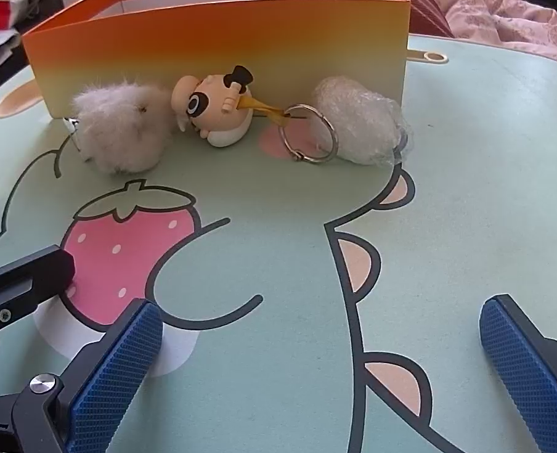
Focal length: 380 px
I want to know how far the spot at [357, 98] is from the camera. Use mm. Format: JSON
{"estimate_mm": 150}
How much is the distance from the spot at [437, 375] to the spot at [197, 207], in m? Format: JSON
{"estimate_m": 0.113}
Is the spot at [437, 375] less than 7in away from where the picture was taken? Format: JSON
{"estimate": true}
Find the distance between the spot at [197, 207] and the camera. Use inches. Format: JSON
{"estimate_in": 6.2}
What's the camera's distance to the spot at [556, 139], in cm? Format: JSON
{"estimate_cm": 17.2}
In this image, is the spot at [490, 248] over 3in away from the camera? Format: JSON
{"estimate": true}
